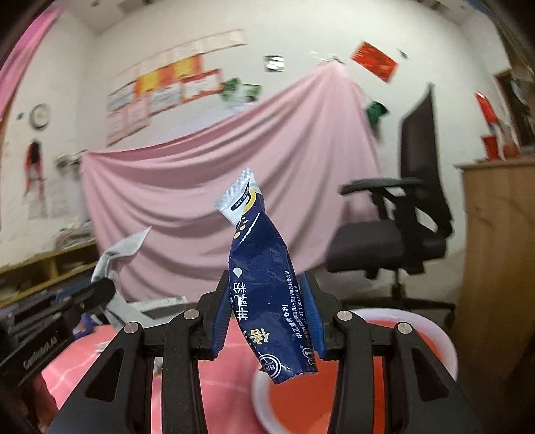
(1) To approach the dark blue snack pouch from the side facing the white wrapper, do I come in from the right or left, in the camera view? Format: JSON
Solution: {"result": "left"}
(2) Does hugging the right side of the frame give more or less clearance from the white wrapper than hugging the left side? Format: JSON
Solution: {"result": "more"}
